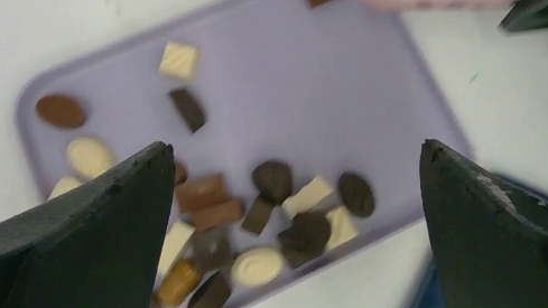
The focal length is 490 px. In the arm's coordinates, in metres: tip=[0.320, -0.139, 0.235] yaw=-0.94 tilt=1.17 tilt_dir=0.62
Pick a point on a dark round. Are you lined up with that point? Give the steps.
Dark round: at (272, 173)
Going straight down, the gripper lands at: (293, 198)
Gap right in the image ≈ -0.015 m
Gap up in the image ≈ 0.018 m
Image right, in the arm's axes = (cos(yaw), sin(yaw)) = (cos(-0.94), sin(-0.94)) = (0.590, -0.808)
Image up, in the arm's axes = (-sin(yaw), cos(yaw)) = (0.808, 0.590)
Move = gap right × image right + gap up × image up = -0.015 × (0.590, -0.808) + 0.018 × (0.808, 0.590) = (0.006, 0.023) m
Target = tip + move = (0.320, -0.139) + (0.006, 0.023) = (0.326, -0.116) m
Distance to move = √(0.006² + 0.023²) = 0.024 m
Lined up (within 0.02 m)? 0.024 ≥ 0.02, so no
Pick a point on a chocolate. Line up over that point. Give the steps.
Chocolate: at (355, 192)
Going straight down, the gripper lands at: (293, 198)
Gap right in the image ≈ 0.046 m
Gap up in the image ≈ 0.005 m
Image right, in the arm's axes = (cos(yaw), sin(yaw)) = (cos(-0.94), sin(-0.94)) = (0.590, -0.808)
Image up, in the arm's axes = (-sin(yaw), cos(yaw)) = (0.808, 0.590)
Move = gap right × image right + gap up × image up = 0.046 × (0.590, -0.808) + 0.005 × (0.808, 0.590) = (0.031, -0.034) m
Target = tip + move = (0.320, -0.139) + (0.031, -0.034) = (0.351, -0.173) m
Distance to move = √(0.031² + (-0.034)²) = 0.046 m
Already lined up (within 0.02 m)? 0.046 ≥ 0.02, so no
